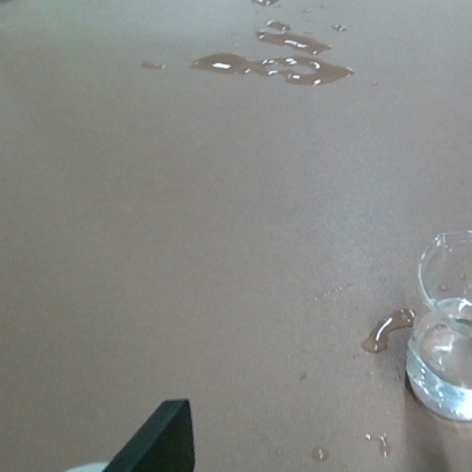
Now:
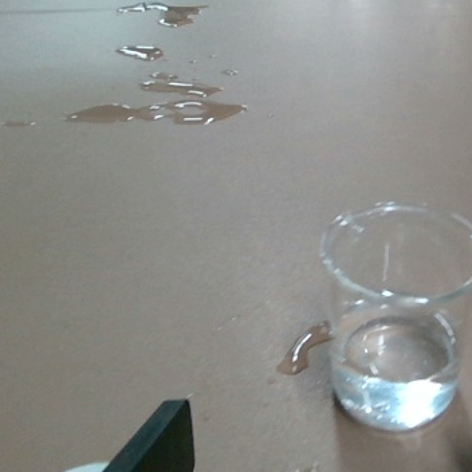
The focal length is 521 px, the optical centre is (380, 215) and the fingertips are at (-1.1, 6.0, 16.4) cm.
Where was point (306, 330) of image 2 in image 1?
[388, 314]
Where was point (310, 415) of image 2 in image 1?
[385, 391]
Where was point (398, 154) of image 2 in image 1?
out of view
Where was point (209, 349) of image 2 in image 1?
[307, 317]
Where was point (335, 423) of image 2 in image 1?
[405, 402]
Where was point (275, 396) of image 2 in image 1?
[358, 369]
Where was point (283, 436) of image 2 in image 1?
[362, 405]
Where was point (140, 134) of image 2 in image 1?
[255, 90]
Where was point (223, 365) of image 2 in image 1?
[317, 334]
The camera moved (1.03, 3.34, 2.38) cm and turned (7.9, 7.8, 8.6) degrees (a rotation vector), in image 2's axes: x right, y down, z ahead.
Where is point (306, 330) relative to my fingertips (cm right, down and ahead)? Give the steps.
In image 1: (388, 314)
Lens distortion: small
With the camera's turn undone = (388, 314) rotated by (-7.9, -7.8, -8.6) degrees = (337, 395)
Disparity in y = 395 - 330 = 65 px
Pixels from centre = 395 - 215 = 180 px
Depth = (focal length · move down - pixels from centre · move ahead) / disparity = (521 · 3.34 - 180 · 2.38) / 65 = (1740.14 - 428.4) / 65 = 1311.74 / 65 = 20.2 cm
Right of the camera = (x - centre x) · depth / focal length = (306 - 380) · 20.2 / 521 = -2.9 cm
Down from the camera = (y - centre y) · depth / focal length = (330 - 215) · 20.2 / 521 = 4.5 cm
From the fingertips = (right, down, depth) - fingertips = (-2.9, 4.5, 20.2) - (-1.1, 6.0, 16.4) = (-1.8, -1.5, 3.8) cm
Would the fingertips close on that exact spot? no
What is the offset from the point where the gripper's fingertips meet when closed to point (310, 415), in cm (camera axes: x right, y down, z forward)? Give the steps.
In image 1: (385, 391)
Lens distortion: small
With the camera's turn undone = (385, 391) rotated by (-7.9, -7.8, -8.6) degrees = (346, 479)
Disparity in y = 479 - 415 = 64 px
Pixels from centre = 479 - 215 = 264 px
Depth = (focal length · move down - pixels from centre · move ahead) / disparity = (521 · 3.34 - 264 · 2.38) / 64 = (1740.14 - 628.32) / 64 = 1111.82 / 64 = 17.4 cm
Right of the camera = (x - centre x) · depth / focal length = (310 - 380) · 17.4 / 521 = -2.3 cm
Down from the camera = (y - centre y) · depth / focal length = (415 - 215) · 17.4 / 521 = 6.7 cm
From the fingertips = (right, down, depth) - fingertips = (-2.3, 6.7, 17.4) - (-1.1, 6.0, 16.4) = (-1.2, 0.7, 1.0) cm
Would the fingertips close on that exact spot? maybe
